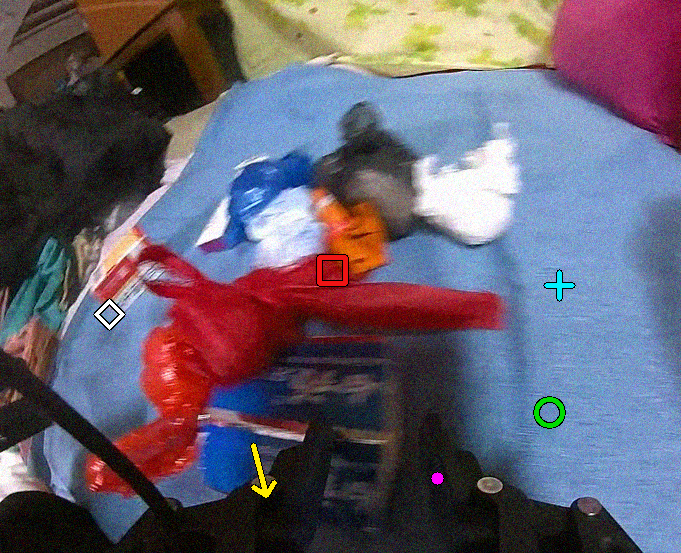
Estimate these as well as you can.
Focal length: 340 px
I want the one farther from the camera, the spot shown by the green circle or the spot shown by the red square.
the spot shown by the red square
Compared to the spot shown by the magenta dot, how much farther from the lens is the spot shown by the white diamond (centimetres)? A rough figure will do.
approximately 27 centimeters
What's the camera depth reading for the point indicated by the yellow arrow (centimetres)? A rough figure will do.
approximately 7 centimeters
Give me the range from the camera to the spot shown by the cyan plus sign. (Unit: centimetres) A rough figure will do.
approximately 17 centimeters
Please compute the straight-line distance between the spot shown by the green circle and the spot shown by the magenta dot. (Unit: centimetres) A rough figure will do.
approximately 8 centimeters
